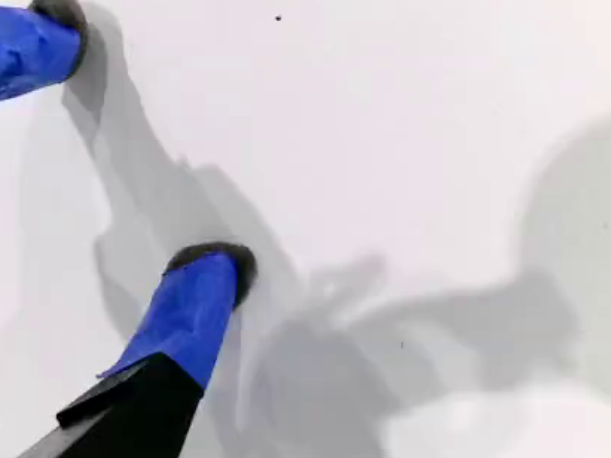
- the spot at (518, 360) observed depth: 12.5 cm
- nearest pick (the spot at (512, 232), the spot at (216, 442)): The spot at (512, 232)
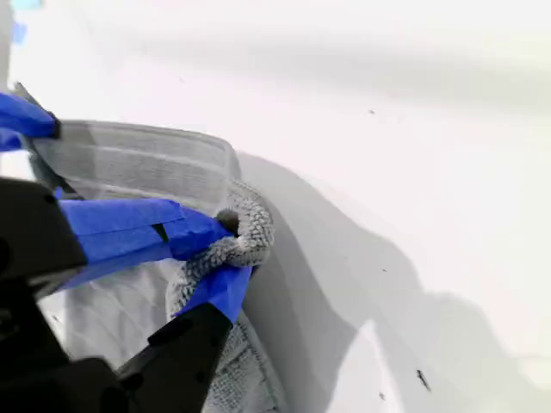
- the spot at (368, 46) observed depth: 16.4 cm
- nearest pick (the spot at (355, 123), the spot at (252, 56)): The spot at (355, 123)
